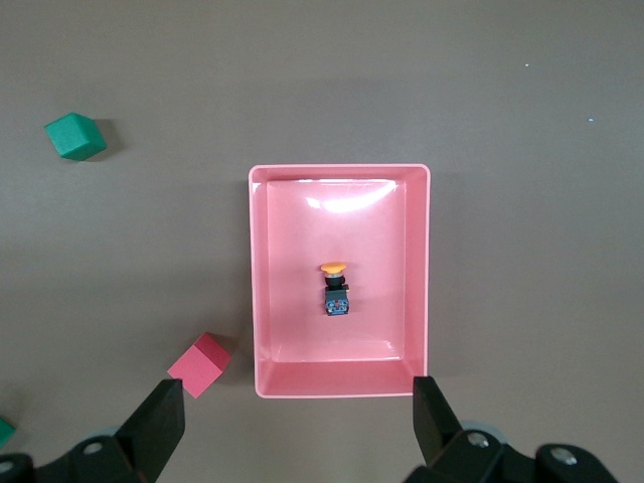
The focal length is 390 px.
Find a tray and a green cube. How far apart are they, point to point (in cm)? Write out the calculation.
Tray: pixel (302, 302), depth ≈ 62.7 cm
Green cube: pixel (75, 136), depth ≈ 55.3 cm
Gap across the image ≈ 40.6 cm
Depth gap = 62.7 - 55.3 = 7.4 cm
Straight-line distance = sqrt(gap across the image^2 + depth gap^2) = sqrt(40.6^2 + 7.4^2) = 41.3 cm
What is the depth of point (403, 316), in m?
0.630
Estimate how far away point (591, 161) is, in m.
0.608
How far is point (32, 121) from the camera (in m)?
0.597
